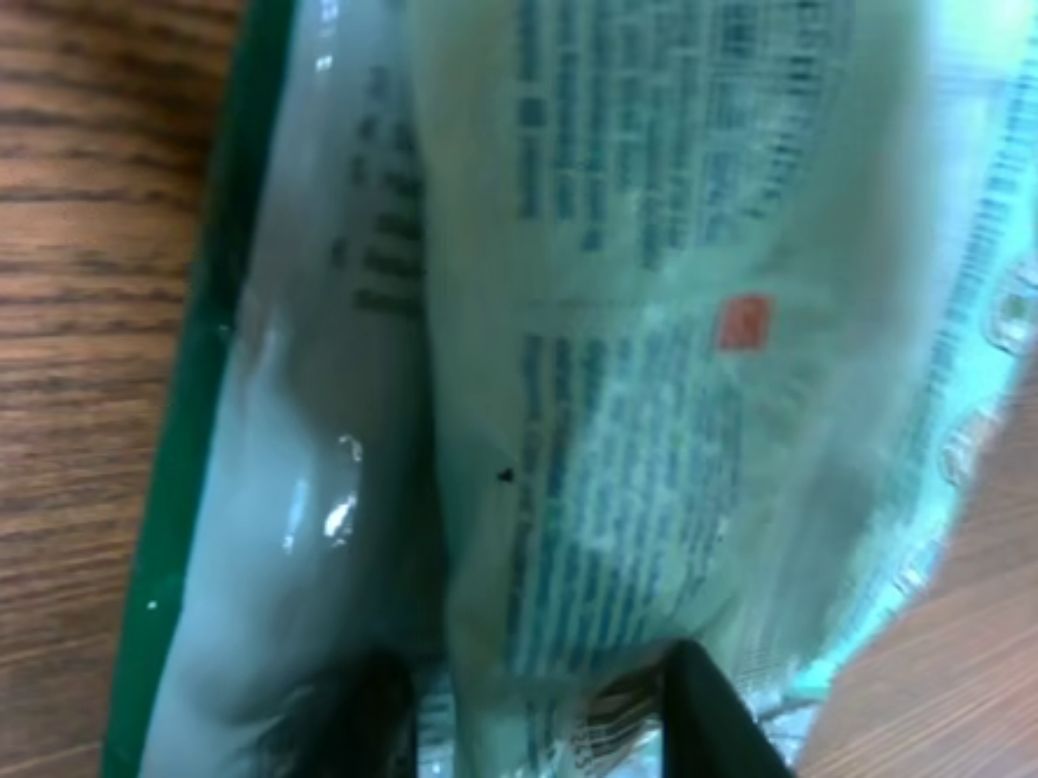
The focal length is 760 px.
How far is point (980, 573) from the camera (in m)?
0.23
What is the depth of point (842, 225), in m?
0.10
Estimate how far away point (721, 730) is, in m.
0.07
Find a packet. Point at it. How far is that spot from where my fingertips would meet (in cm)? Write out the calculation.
Where the fingertips would meet: at (550, 690), depth ≈ 9.5 cm
Packet: at (288, 550), depth ≈ 8.5 cm
Ahead = object depth - fingertip depth = 8.5 - 9.5 = -1.0 cm
Right of the fingertips ≈ -2.9 cm
Down from the fingertips ≈ -1.9 cm
Straight-line distance = √(ahead² + right² + down²) = √((-1.0)² + (-2.9)² + (-1.9)²) = 3.6 cm
